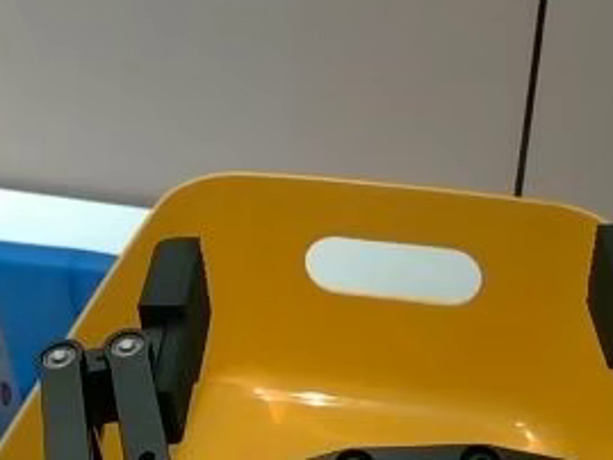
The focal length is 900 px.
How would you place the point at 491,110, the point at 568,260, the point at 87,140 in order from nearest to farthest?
the point at 568,260 < the point at 491,110 < the point at 87,140

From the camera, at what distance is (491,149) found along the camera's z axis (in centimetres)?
50.3

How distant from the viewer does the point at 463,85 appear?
0.48 m

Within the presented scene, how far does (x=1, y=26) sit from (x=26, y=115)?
0.06 m

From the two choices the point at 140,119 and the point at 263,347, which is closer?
the point at 263,347

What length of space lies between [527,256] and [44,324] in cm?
23.9

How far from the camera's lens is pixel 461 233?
14.76 inches

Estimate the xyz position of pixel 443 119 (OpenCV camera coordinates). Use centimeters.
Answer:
(7.7, -6.3, 50.0)

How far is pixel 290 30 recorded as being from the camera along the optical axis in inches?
19.26

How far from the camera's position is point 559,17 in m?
0.45

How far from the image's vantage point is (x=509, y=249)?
373 mm

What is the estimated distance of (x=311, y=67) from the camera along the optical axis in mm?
501

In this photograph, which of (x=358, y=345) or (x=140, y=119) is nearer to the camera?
(x=358, y=345)

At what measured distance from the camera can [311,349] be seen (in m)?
0.44

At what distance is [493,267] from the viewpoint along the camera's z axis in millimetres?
381

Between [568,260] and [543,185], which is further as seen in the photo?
[543,185]

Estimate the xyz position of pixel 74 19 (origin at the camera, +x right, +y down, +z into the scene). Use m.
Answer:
(-0.134, -0.123, 0.520)

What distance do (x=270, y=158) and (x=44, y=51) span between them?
0.15 meters

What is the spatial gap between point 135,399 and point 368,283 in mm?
401

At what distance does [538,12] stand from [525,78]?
0.123ft

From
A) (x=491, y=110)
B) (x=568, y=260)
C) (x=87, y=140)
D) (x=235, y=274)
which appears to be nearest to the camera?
(x=568, y=260)

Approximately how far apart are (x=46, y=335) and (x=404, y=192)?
202mm

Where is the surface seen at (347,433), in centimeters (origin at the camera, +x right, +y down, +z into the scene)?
(2.0, 9.5, 42.9)
